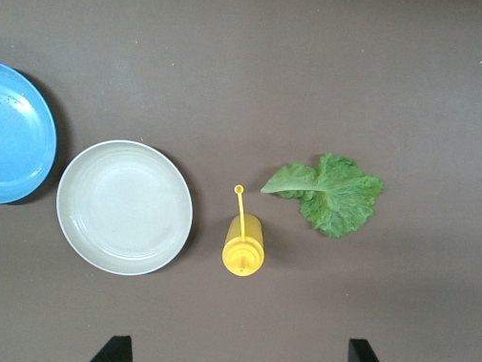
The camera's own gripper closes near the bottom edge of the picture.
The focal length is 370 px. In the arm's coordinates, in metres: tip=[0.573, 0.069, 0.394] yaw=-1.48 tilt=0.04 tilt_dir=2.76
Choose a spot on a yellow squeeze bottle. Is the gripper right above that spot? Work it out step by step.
Yellow squeeze bottle: at (242, 249)
Going straight down, the gripper lands at: (263, 211)
Gap right in the picture ≈ -0.019 m
Gap up in the picture ≈ -0.020 m
Picture right, in the arm's axes = (cos(yaw), sin(yaw)) = (cos(-1.48), sin(-1.48)) = (0.091, -0.996)
Picture up, in the arm's axes = (-sin(yaw), cos(yaw)) = (0.996, 0.091)
Move = gap right × picture right + gap up × picture up = -0.019 × (0.091, -0.996) + (-0.020) × (0.996, 0.091) = (-0.022, 0.017) m
Target = tip + move = (0.573, 0.069) + (-0.022, 0.017) = (0.551, 0.086) m
Length of the move = √((-0.022)² + 0.017²) = 0.028 m
Lined up (within 0.02 m)? 0.028 ≥ 0.02, so no
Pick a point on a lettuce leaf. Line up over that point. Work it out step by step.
Lettuce leaf: at (336, 194)
Going straight down, the gripper lands at: (263, 211)
Gap right in the picture ≈ 0.106 m
Gap up in the picture ≈ 0.027 m
Picture right, in the arm's axes = (cos(yaw), sin(yaw)) = (cos(-1.48), sin(-1.48)) = (0.091, -0.996)
Picture up, in the arm's axes = (-sin(yaw), cos(yaw)) = (0.996, 0.091)
Move = gap right × picture right + gap up × picture up = 0.106 × (0.091, -0.996) + 0.027 × (0.996, 0.091) = (0.037, -0.103) m
Target = tip + move = (0.573, 0.069) + (0.037, -0.103) = (0.610, -0.034) m
Length of the move = √(0.037² + (-0.103)²) = 0.109 m
Already lined up (within 0.02 m)? 0.109 ≥ 0.02, so no
